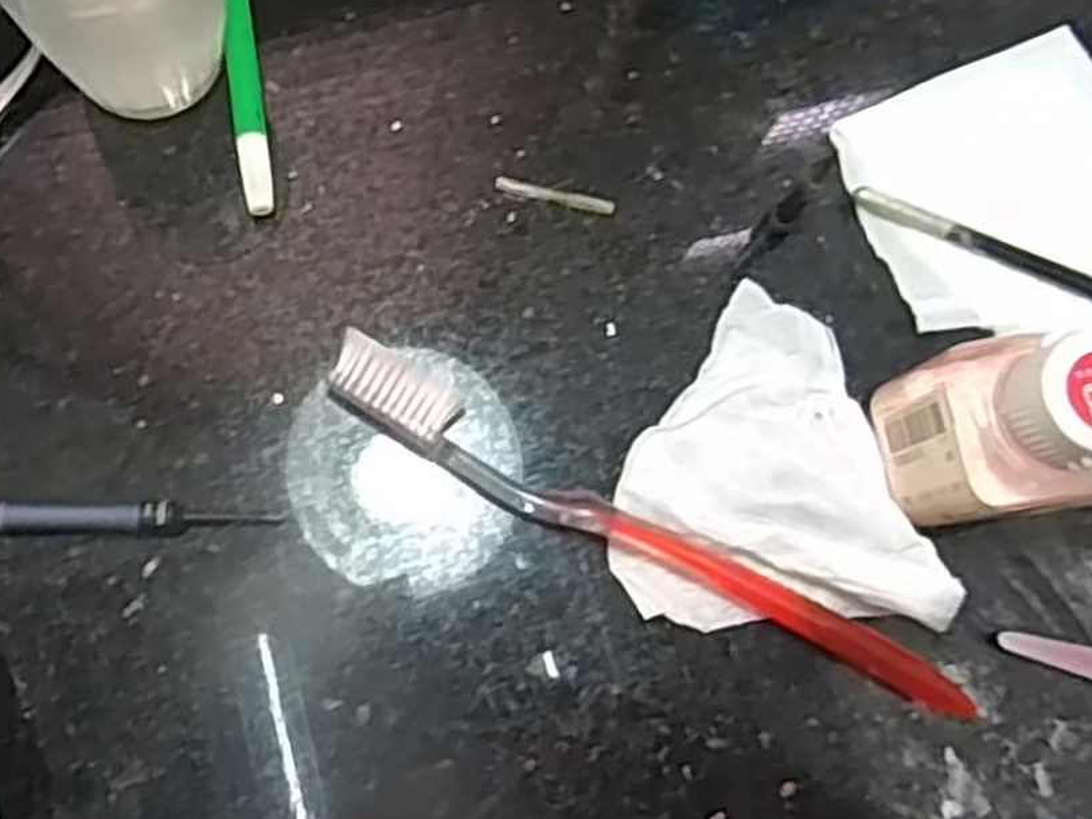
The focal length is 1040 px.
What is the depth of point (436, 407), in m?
0.271
